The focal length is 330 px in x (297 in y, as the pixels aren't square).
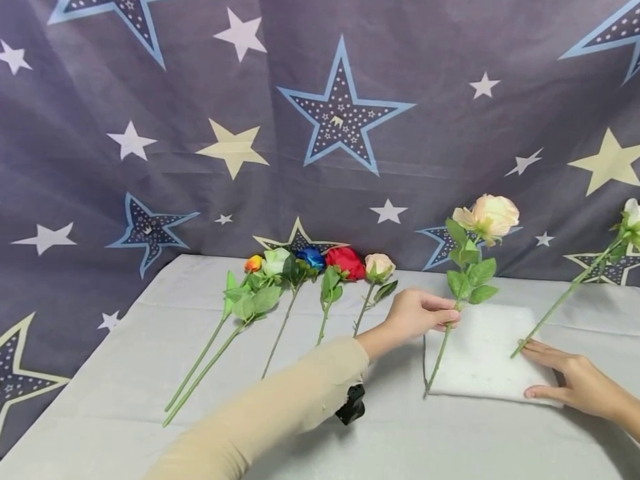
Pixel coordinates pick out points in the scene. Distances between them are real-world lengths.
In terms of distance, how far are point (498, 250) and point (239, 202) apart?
517mm

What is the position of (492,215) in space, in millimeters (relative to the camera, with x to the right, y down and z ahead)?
(248, -40, 444)

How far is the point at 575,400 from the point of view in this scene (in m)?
0.384

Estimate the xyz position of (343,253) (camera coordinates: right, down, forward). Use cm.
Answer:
(4.7, 3.0, 65.4)

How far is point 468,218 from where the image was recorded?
0.476 m

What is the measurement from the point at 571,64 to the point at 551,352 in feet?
1.396

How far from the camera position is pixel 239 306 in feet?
1.898

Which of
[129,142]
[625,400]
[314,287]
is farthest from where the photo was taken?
[314,287]

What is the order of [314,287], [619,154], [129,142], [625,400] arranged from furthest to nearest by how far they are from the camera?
[314,287] > [129,142] > [619,154] > [625,400]

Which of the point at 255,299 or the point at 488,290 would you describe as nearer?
the point at 488,290

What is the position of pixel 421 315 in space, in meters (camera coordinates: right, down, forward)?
(0.134, 0.111, 0.419)

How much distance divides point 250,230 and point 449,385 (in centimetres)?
47.9

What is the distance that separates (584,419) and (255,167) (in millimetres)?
656

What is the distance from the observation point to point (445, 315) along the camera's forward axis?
43.6 cm

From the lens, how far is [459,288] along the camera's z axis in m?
0.456

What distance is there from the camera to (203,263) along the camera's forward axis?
74.3 centimetres

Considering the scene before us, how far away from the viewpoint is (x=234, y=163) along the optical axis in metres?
0.587

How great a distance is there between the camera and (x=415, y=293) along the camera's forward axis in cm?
43.5

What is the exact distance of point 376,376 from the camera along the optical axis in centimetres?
49.0

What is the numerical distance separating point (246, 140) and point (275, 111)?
0.253 feet

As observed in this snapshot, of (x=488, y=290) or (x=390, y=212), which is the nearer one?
(x=488, y=290)

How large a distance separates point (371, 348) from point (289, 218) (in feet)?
1.091

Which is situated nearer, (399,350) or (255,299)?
(399,350)
